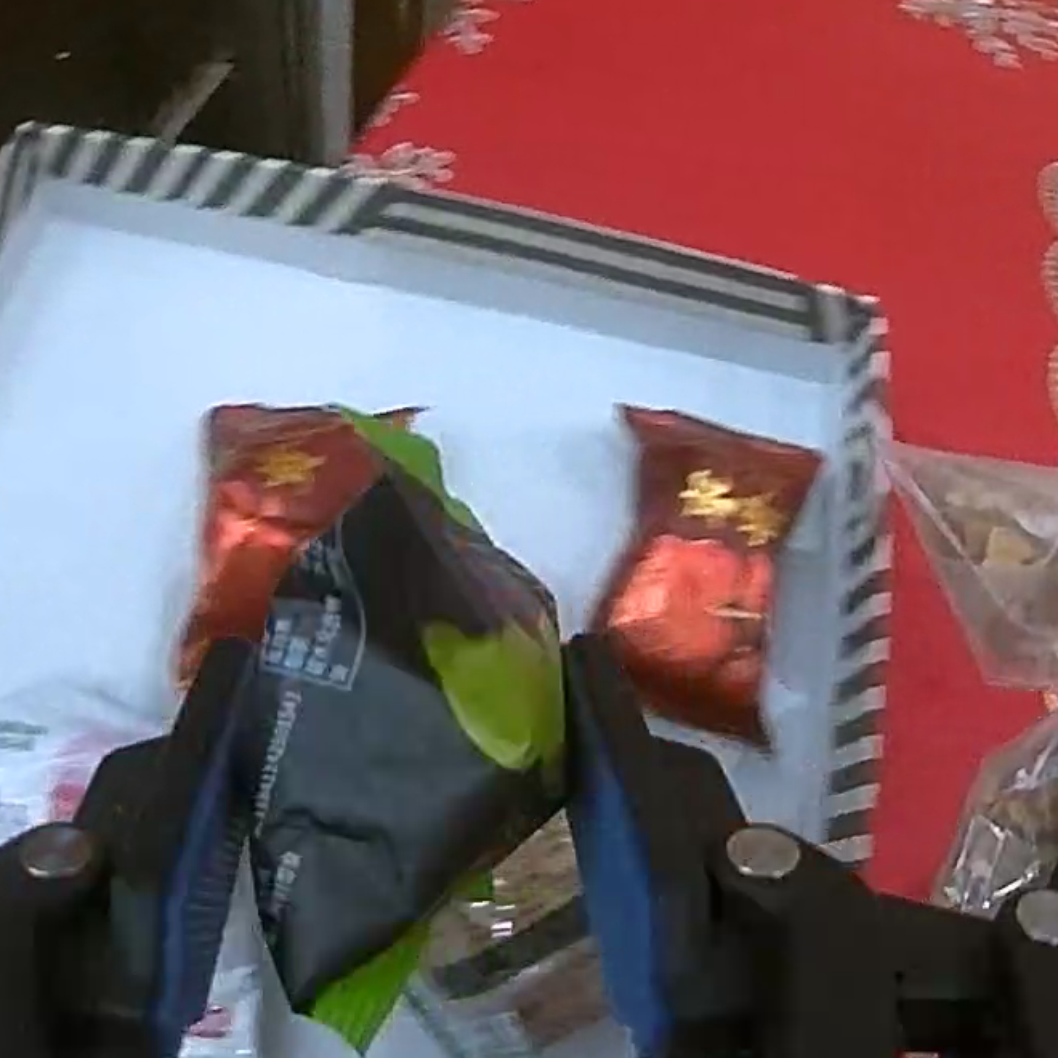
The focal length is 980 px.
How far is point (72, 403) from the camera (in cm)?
23.2
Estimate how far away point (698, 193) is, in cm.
28.0
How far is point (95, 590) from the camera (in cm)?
20.9
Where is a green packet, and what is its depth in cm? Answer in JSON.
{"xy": [396, 757], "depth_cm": 8.6}
